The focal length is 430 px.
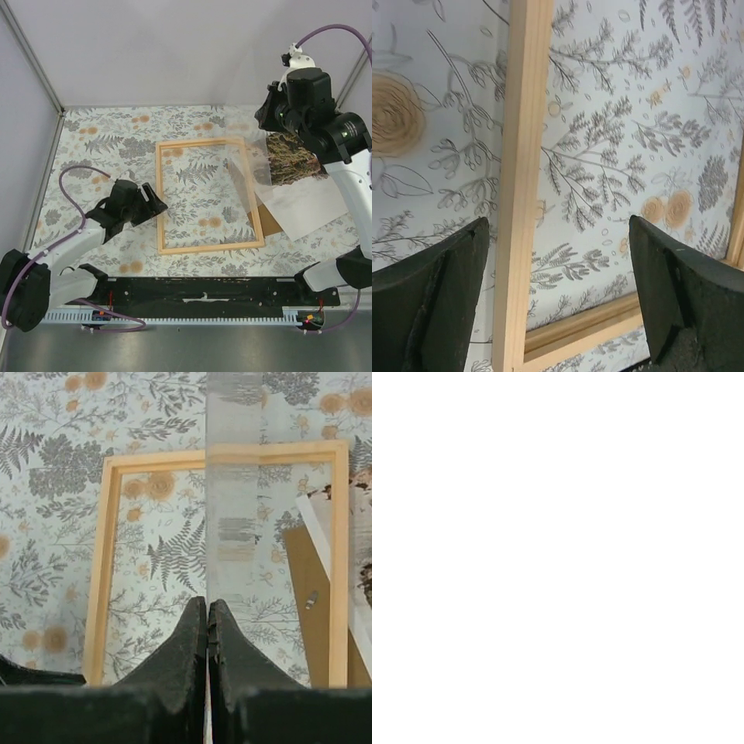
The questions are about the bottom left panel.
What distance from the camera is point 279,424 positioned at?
1.864 feet

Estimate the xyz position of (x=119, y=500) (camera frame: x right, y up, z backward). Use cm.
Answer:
(-9.5, 8.3, -63.1)

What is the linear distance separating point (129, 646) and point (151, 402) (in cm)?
35.4

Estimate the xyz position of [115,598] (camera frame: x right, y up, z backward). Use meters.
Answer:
(-0.097, -0.056, -0.605)

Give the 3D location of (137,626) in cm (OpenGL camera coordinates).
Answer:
(-6.4, -9.2, -58.6)

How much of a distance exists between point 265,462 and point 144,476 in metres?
0.175

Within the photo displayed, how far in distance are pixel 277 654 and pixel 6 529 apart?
45.8cm

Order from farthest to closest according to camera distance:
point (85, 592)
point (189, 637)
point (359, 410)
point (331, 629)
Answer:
point (85, 592), point (359, 410), point (331, 629), point (189, 637)

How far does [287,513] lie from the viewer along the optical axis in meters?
0.543

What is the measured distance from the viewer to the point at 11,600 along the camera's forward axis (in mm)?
664

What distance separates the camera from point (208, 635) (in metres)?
0.110

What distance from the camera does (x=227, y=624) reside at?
0.116 m

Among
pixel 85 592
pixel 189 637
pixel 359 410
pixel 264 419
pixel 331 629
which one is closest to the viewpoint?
pixel 189 637

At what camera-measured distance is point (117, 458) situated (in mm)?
636

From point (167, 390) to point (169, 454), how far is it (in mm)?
104

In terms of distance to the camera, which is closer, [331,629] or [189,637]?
[189,637]

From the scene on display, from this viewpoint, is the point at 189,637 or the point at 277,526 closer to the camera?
the point at 189,637

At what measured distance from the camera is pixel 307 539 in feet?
1.727

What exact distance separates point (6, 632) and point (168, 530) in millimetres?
291

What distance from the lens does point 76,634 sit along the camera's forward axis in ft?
2.020

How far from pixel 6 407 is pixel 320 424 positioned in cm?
51.8

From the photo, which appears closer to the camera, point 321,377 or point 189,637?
point 189,637

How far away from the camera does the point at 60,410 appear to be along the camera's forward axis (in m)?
0.699
